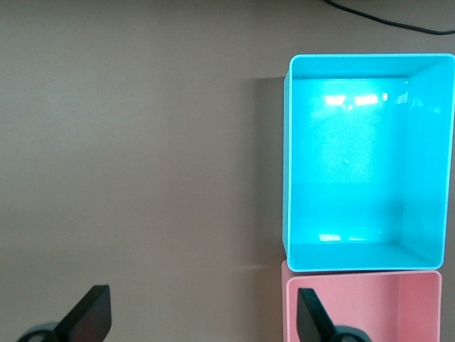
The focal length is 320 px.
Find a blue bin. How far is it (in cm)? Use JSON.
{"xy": [369, 119], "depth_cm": 55.9}
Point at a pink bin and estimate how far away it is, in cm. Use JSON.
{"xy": [394, 306], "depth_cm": 59.3}
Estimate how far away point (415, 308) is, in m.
0.548
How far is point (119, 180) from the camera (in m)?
0.574
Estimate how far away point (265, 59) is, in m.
0.550
